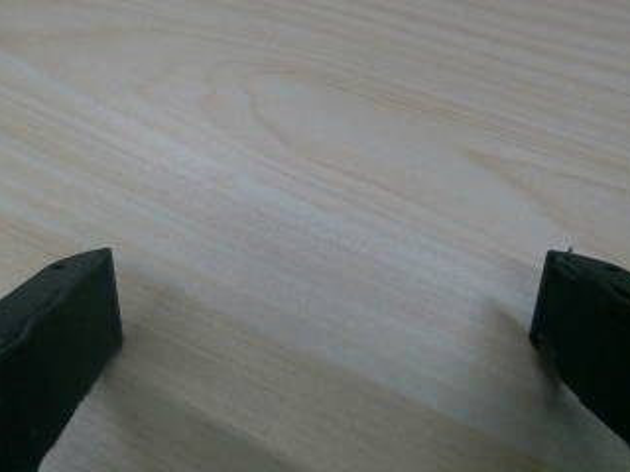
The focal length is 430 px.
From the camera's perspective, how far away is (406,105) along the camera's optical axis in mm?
132

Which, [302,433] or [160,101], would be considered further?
[160,101]

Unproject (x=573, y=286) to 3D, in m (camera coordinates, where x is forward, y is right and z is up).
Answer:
(0.079, 0.046, -0.009)

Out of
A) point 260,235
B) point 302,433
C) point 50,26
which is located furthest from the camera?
point 50,26

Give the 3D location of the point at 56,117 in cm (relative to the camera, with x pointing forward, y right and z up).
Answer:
(12.2, -7.8, 3.6)

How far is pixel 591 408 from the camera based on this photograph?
0.078m

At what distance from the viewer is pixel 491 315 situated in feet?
0.340

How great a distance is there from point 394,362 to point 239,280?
4.1 centimetres

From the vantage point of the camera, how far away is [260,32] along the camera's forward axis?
14.4 centimetres

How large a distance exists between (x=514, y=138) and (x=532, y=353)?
0.063 metres

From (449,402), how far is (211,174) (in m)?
0.082

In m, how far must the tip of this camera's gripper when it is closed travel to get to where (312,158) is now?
0.030

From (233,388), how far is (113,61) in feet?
0.361

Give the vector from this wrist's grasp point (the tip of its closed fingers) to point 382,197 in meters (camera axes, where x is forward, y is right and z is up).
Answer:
(0.004, 0.017, 0.017)

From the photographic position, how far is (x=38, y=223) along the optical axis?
107 millimetres

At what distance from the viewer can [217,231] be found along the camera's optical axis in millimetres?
109

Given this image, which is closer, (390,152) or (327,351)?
(327,351)

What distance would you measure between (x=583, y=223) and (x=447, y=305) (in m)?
0.046

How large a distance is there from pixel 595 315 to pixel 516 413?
0.103ft

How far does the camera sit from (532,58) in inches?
5.71

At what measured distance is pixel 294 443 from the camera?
3.47 inches

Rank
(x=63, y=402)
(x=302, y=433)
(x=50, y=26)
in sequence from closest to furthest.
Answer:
1. (x=63, y=402)
2. (x=302, y=433)
3. (x=50, y=26)

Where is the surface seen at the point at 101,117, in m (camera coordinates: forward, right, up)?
(0.123, -0.064, 0.036)

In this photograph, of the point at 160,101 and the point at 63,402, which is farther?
the point at 160,101

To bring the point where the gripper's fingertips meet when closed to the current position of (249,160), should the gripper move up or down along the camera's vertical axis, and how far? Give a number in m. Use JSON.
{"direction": "up", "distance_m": 0.028}

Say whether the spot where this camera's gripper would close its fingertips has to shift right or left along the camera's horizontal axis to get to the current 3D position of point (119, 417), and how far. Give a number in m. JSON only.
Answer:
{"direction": "left", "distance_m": 0.043}

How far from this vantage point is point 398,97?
13.4 centimetres
